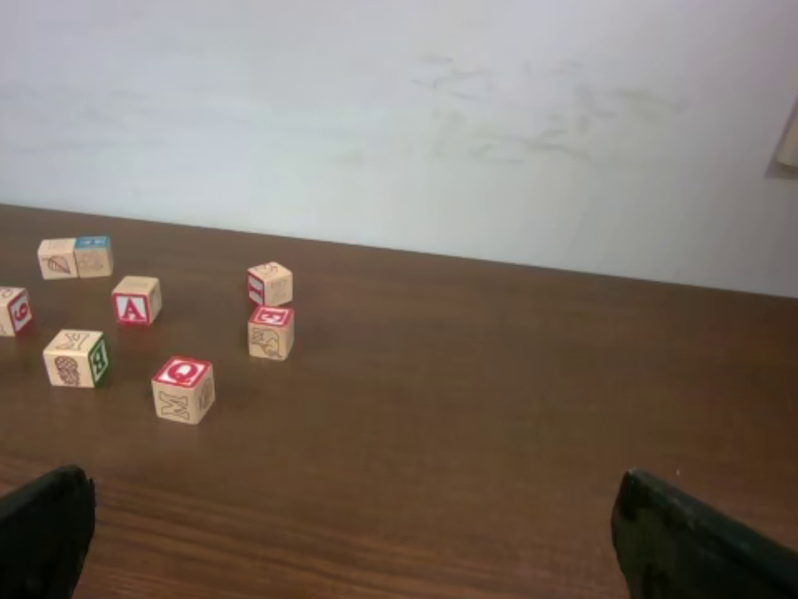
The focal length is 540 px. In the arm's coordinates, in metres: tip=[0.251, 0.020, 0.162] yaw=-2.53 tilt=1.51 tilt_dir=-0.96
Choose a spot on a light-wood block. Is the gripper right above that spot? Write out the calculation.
Light-wood block: pixel (183, 381)
Where the gripper would land: below the picture
Gap right in the picture ≈ -0.102 m
Gap up in the picture ≈ 0.213 m
Picture right, in the arm's axes = (cos(yaw), sin(yaw)) = (cos(-2.53), sin(-2.53)) = (-0.819, -0.574)
Picture up, in the arm's axes = (-sin(yaw), cos(yaw)) = (0.574, -0.819)
Move = gap right × picture right + gap up × picture up = -0.102 × (-0.819, -0.574) + 0.213 × (0.574, -0.819) = (0.206, -0.116) m
New position = tip + move = (0.251, 0.020) + (0.206, -0.116) = (0.457, -0.096) m
Distance to move = √(0.206² + (-0.116)²) = 0.236 m
Lined up (within 0.02 m)? 0.236 ≥ 0.02, so no
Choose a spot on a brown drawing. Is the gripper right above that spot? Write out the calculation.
Brown drawing: pixel (65, 363)
Where the gripper would land: below the picture
Gap right in the picture ≈ -0.192 m
Gap up in the picture ≈ 0.238 m
Picture right, in the arm's axes = (cos(yaw), sin(yaw)) = (cos(-2.53), sin(-2.53)) = (-0.819, -0.574)
Picture up, in the arm's axes = (-sin(yaw), cos(yaw)) = (0.574, -0.819)
Move = gap right × picture right + gap up × picture up = -0.192 × (-0.819, -0.574) + 0.238 × (0.574, -0.819) = (0.294, -0.085) m
New position = tip + move = (0.251, 0.020) + (0.294, -0.085) = (0.545, -0.065) m
Distance to move = √(0.294² + (-0.085)²) = 0.306 m
Lined up (within 0.02 m)? 0.306 ≥ 0.02, so no
